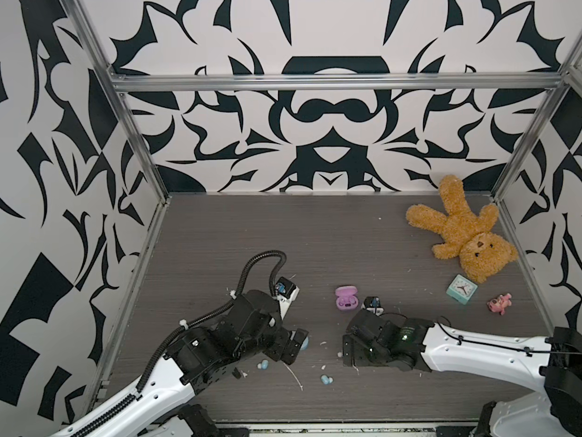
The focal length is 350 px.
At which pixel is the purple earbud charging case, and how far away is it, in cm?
(346, 295), 98.4 cm
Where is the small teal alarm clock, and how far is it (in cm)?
(461, 289), 98.6 cm
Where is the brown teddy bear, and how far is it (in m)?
(484, 253), 0.983 m
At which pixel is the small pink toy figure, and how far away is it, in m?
(498, 304), 0.948 m
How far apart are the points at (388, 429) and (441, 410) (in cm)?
13.1
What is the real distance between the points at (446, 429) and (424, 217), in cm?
57.1
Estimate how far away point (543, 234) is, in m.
1.025
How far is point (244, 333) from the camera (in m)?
0.559
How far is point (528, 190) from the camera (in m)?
1.129
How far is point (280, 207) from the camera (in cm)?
125.0
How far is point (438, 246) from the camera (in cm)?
106.8
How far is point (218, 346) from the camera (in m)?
0.533
